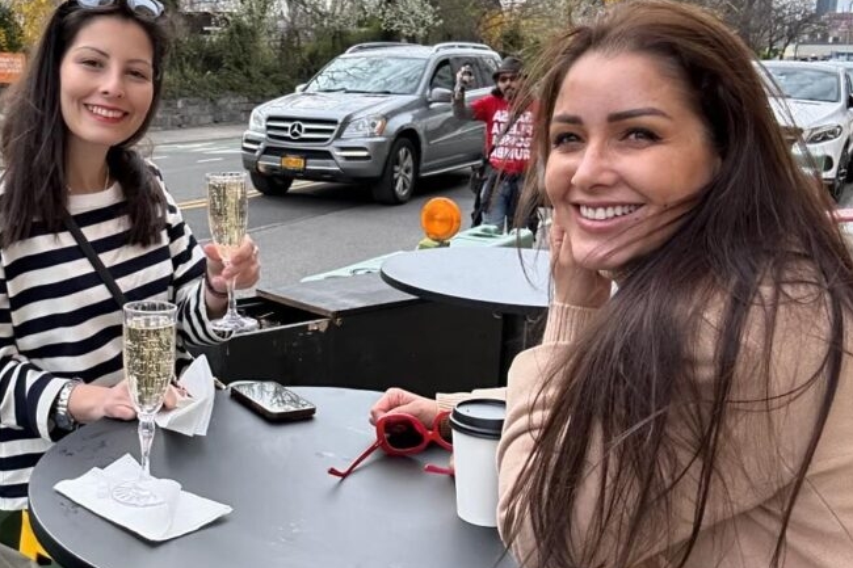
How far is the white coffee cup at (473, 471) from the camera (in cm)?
148.1
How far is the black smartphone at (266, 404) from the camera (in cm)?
201.8
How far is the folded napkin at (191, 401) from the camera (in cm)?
189.6
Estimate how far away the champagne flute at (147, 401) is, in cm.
159.9
